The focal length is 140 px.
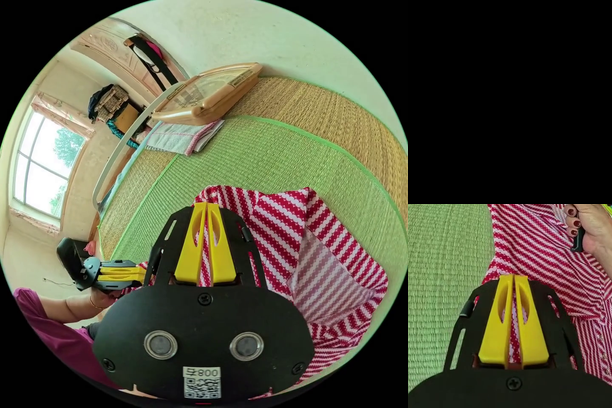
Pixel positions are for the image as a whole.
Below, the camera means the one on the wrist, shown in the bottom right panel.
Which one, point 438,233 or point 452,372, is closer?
point 452,372

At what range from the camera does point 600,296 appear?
0.307m

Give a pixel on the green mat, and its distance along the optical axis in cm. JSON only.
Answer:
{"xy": [416, 277], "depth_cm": 14.0}

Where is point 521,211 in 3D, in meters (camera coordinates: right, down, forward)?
(0.024, -0.193, 0.235)

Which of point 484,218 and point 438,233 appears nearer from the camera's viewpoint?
point 438,233

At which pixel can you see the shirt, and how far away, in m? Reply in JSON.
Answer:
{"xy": [551, 262], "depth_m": 0.242}

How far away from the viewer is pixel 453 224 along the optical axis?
173 millimetres

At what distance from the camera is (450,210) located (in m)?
0.174

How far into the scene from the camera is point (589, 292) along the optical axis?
0.284 metres

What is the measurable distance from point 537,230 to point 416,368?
0.302 meters

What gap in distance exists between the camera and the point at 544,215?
27.2 cm

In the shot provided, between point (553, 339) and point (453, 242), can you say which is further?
point (453, 242)

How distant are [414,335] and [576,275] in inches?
12.05

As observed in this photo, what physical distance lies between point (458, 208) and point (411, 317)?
7.27 inches

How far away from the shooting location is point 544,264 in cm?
23.4

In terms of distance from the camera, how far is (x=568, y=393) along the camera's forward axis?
4.8 centimetres

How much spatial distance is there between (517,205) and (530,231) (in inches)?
2.62

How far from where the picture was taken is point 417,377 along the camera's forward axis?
12.0 cm

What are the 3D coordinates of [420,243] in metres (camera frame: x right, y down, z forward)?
(-0.122, -0.078, 0.147)
